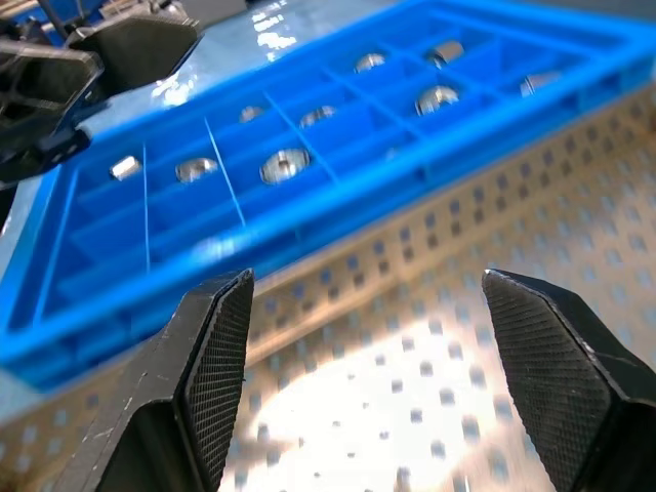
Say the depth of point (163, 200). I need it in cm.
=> 25.6 cm from the camera.
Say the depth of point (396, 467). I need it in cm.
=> 14.4 cm from the camera.
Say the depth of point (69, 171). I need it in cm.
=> 31.1 cm from the camera.
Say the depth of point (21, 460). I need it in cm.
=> 16.3 cm from the camera.
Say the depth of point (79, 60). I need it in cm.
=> 12.8 cm from the camera.
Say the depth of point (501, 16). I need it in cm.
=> 29.4 cm from the camera.
